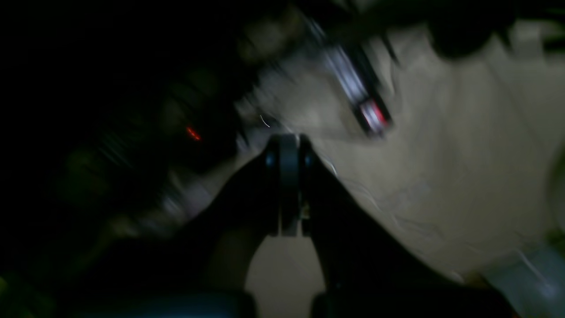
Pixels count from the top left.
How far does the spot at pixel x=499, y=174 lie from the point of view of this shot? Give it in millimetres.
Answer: Its depth is about 251 mm.
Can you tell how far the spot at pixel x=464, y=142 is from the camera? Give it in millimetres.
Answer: 239 mm, roughly.
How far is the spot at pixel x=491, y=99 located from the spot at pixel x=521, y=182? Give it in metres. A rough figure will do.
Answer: About 0.11 m.
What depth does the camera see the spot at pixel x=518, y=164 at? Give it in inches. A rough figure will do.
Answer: It's about 10 in away.
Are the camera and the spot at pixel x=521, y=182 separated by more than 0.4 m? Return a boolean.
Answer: False
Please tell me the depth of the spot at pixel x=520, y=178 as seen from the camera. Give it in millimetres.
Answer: Its depth is about 252 mm.
